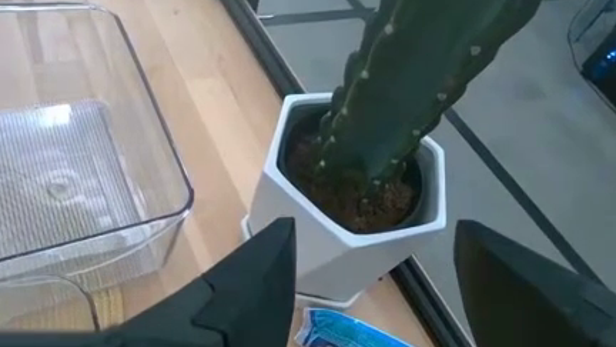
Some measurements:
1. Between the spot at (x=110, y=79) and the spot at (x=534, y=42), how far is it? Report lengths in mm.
It's about 2732 millimetres.
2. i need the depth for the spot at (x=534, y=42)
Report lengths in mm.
2642 millimetres.
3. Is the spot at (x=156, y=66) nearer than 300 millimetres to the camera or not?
No.
